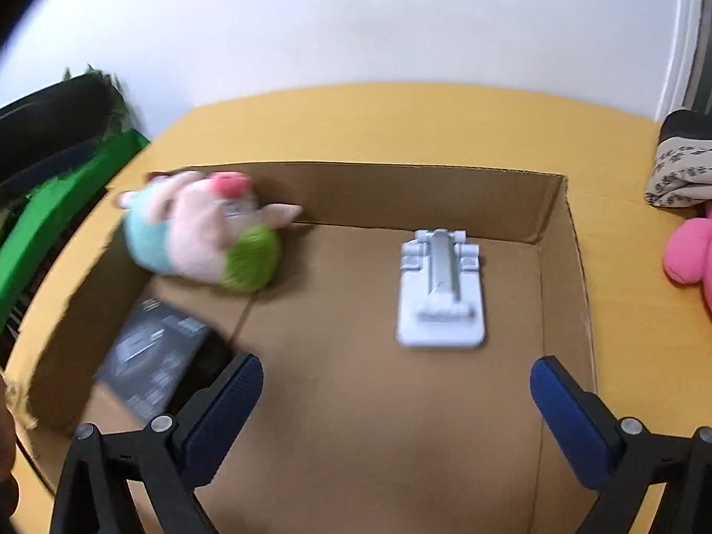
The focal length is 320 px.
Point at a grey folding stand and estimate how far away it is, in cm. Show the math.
Location: (439, 295)
Endpoints: (399, 287), (482, 289)
Size in the image = √((482 − 399)² + (289 − 287)²) = 83 px
Actual size ≈ 6.7 cm
Distance = focal length × actual size / size in the image = 320 × 6.7 / 83 = 25.8 cm
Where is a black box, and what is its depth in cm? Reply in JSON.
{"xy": [153, 359], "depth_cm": 18.7}
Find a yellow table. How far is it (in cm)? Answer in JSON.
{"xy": [393, 119], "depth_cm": 51.8}
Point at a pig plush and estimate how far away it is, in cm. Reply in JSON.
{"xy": [205, 233], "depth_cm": 22.2}
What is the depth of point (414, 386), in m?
0.221
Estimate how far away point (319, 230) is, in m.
0.332
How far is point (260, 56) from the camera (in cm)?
64.3
